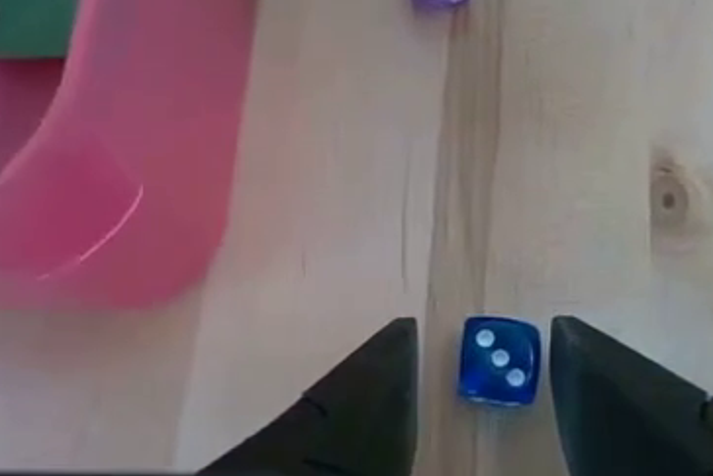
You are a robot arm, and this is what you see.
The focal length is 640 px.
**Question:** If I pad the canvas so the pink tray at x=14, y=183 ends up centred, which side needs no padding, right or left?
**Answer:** right

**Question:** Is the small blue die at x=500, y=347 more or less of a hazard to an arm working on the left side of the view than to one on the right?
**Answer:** less

